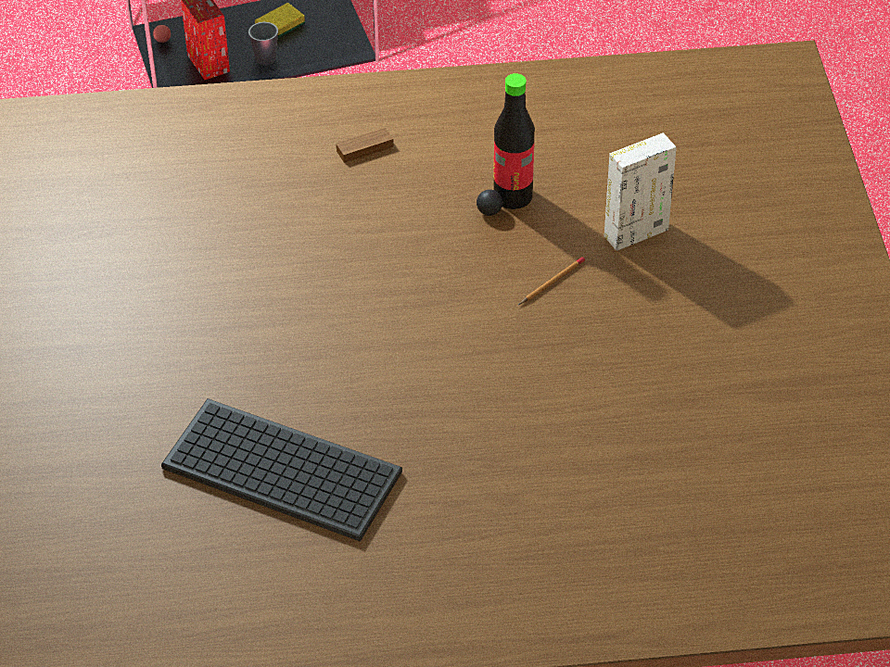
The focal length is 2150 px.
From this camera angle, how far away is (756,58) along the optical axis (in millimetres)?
3504

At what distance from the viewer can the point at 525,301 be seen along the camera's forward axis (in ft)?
10.28

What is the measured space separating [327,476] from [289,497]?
0.206 ft

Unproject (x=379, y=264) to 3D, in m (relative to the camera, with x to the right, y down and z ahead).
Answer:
(-0.097, -0.103, 3.191)

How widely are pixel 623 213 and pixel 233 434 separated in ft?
2.19

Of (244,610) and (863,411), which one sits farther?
(863,411)

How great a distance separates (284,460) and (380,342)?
0.870 ft

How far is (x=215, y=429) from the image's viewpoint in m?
2.95

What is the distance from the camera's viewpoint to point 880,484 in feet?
9.52

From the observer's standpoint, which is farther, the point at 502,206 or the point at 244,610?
the point at 502,206

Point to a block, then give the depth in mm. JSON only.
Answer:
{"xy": [364, 144], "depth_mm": 3345}

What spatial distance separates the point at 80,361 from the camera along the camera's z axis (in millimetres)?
3063

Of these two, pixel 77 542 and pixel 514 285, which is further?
pixel 514 285

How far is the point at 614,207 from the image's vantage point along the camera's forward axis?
10.359ft

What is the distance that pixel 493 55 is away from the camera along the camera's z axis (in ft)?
15.98

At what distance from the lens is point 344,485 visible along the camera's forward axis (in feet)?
9.47

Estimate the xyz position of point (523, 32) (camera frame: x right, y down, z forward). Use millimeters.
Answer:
(179, -689, 4924)

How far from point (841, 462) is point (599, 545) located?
1.193 feet

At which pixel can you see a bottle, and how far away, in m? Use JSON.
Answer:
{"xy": [514, 147], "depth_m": 3.176}
